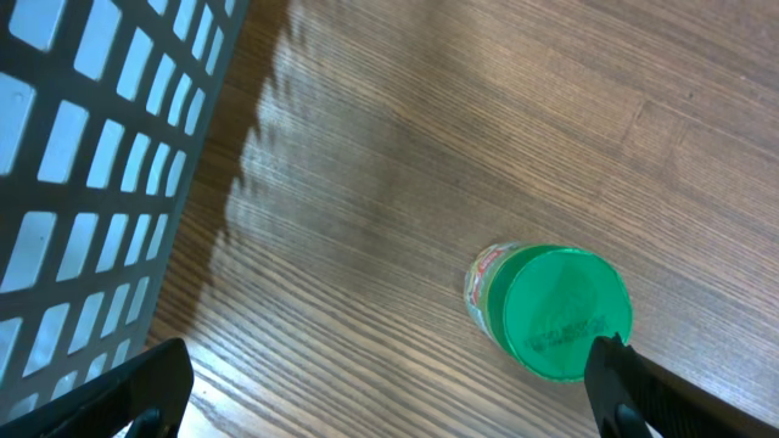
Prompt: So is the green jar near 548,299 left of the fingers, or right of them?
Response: right

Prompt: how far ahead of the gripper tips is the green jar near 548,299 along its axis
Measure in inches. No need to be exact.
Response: 3

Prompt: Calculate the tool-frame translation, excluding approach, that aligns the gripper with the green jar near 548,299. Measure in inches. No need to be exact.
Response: 3 right, 2 down

